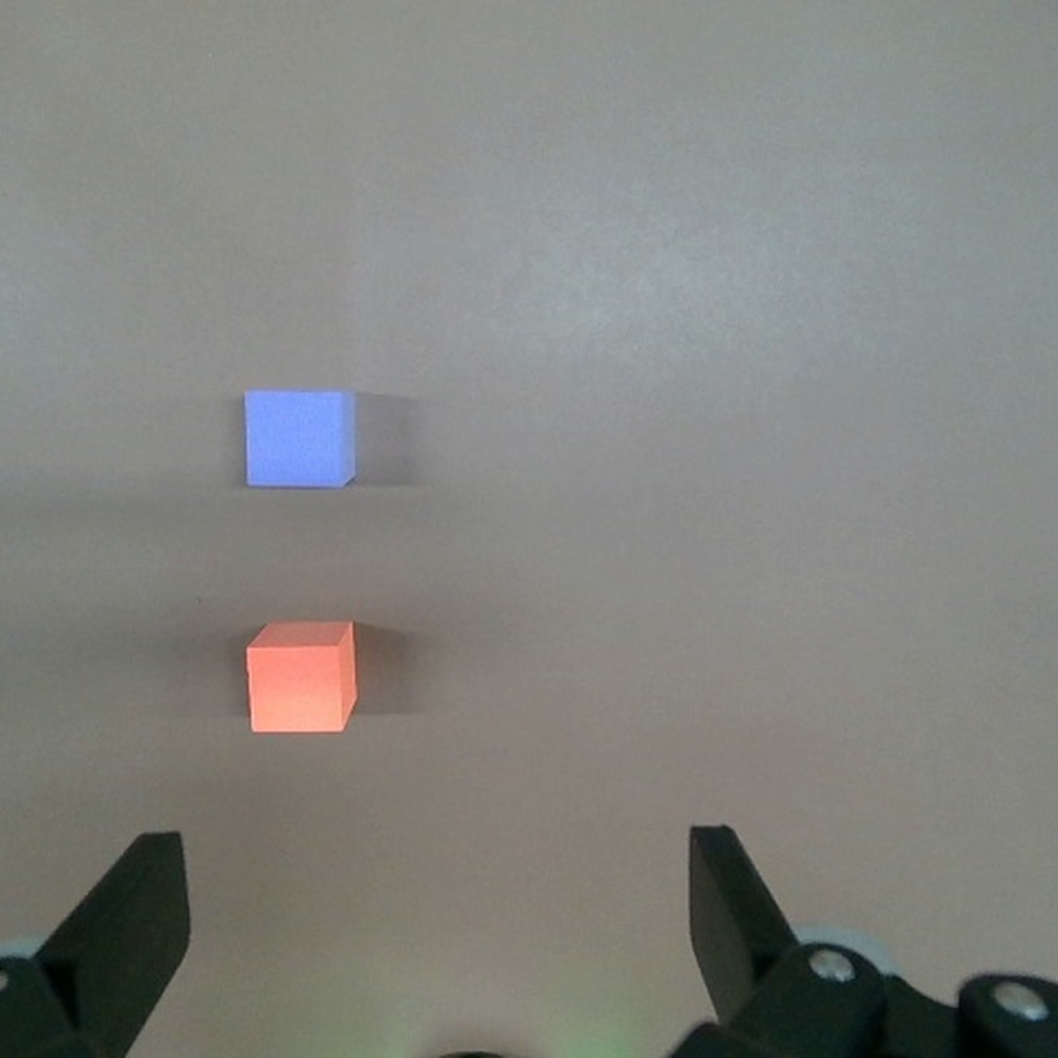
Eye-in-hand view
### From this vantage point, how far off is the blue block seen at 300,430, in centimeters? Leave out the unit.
53.7

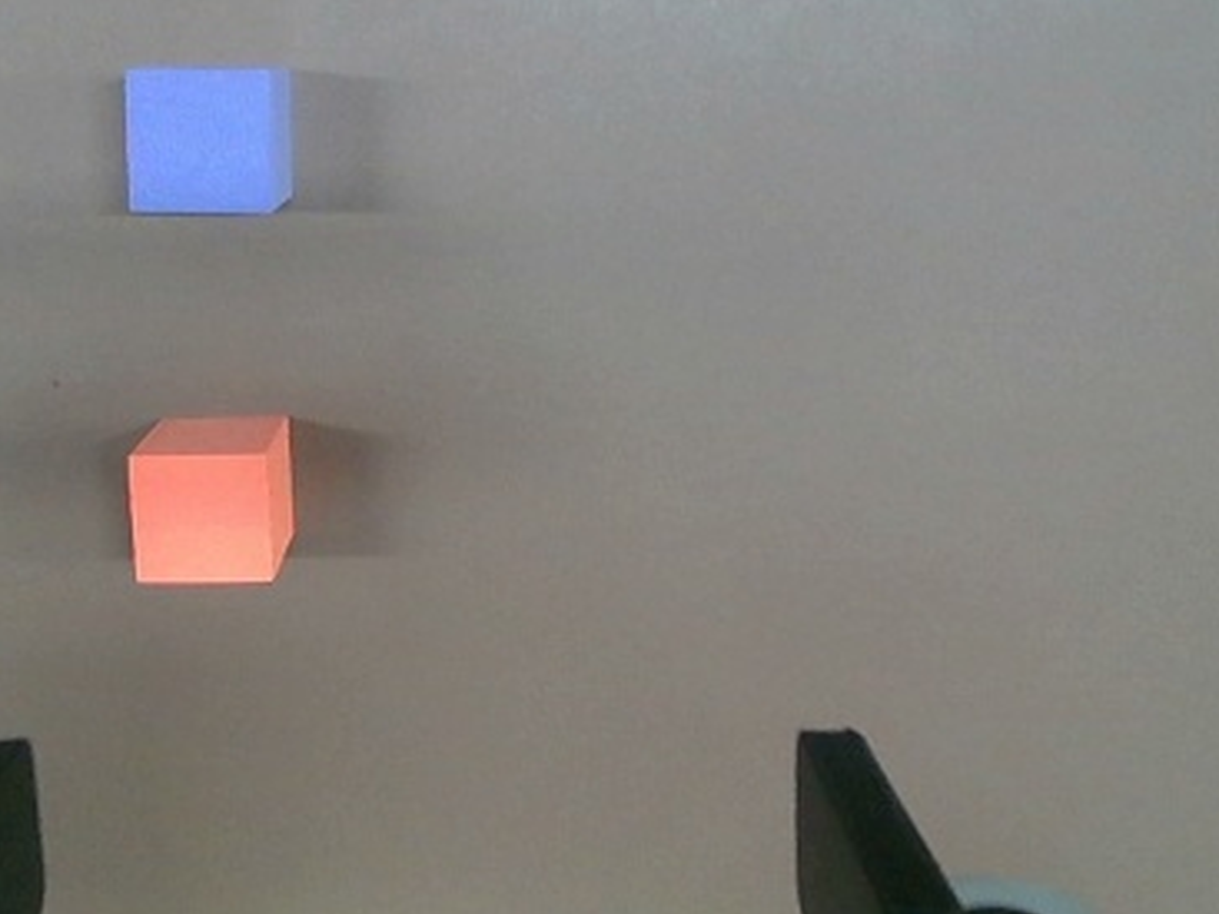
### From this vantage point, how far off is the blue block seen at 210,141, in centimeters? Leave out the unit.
53.7

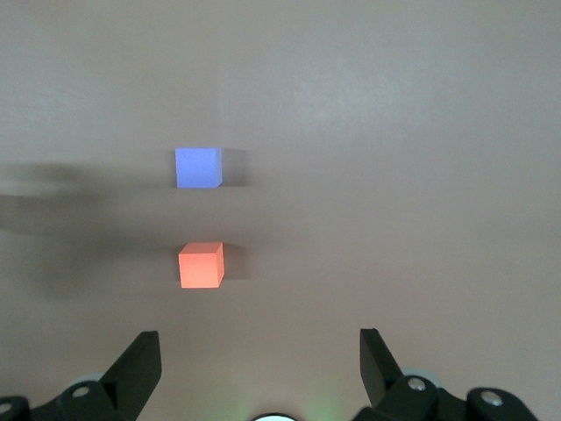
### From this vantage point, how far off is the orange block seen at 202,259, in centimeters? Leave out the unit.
54.7

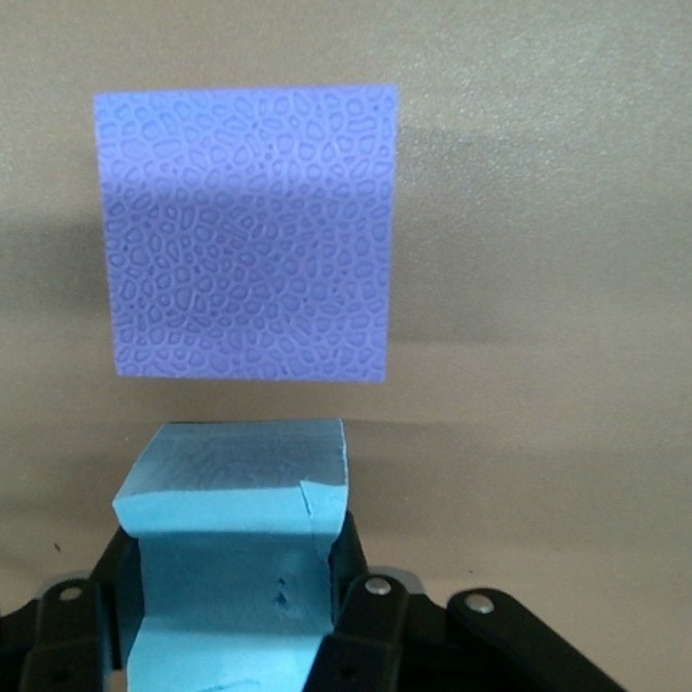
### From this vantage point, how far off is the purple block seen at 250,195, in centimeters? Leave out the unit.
11.0

